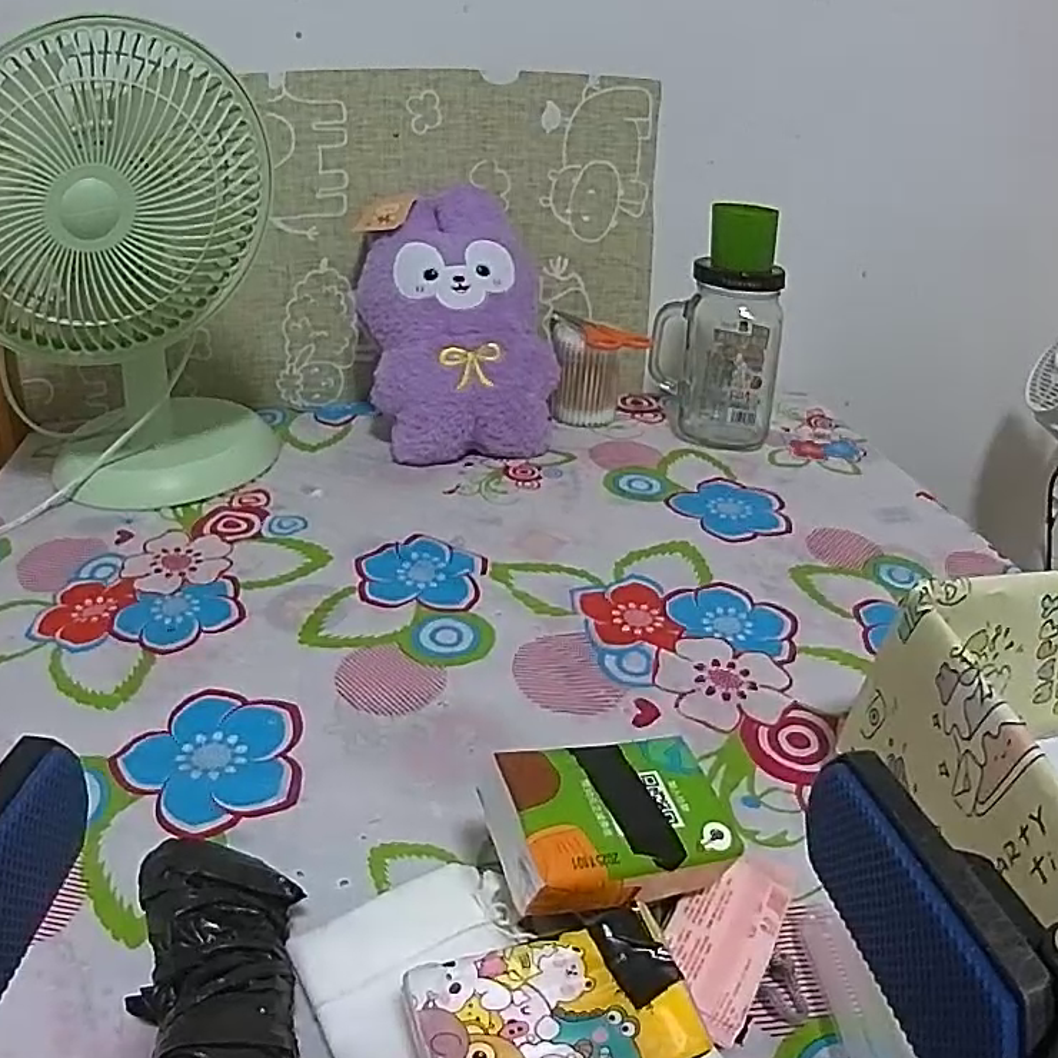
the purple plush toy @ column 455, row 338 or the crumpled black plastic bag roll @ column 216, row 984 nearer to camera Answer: crumpled black plastic bag roll
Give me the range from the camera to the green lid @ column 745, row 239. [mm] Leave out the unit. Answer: 605
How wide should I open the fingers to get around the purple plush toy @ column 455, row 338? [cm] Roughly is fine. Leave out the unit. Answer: 13
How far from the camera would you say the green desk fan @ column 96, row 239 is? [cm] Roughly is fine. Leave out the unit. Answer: 46
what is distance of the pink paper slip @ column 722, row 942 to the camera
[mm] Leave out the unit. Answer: 253
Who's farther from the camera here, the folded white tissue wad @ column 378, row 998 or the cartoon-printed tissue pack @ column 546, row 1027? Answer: folded white tissue wad
